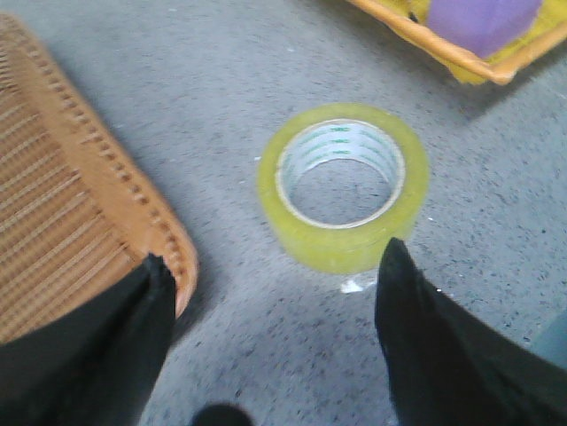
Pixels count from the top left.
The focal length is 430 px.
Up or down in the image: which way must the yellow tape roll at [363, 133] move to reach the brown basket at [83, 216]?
Down

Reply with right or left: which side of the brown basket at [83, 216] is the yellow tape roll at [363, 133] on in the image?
Right

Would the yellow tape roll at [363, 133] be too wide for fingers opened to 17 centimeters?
No

